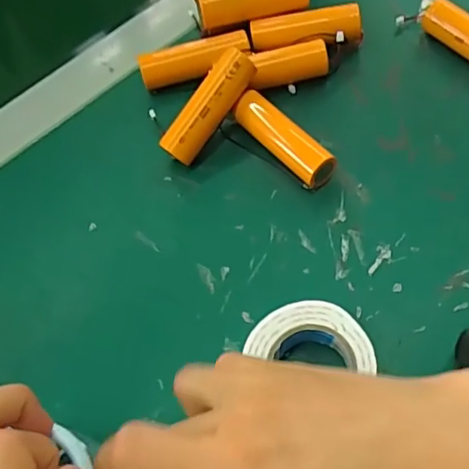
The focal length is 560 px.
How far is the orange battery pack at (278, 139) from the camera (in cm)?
33.4
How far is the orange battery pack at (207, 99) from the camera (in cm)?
32.7
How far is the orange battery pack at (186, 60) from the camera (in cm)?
36.4
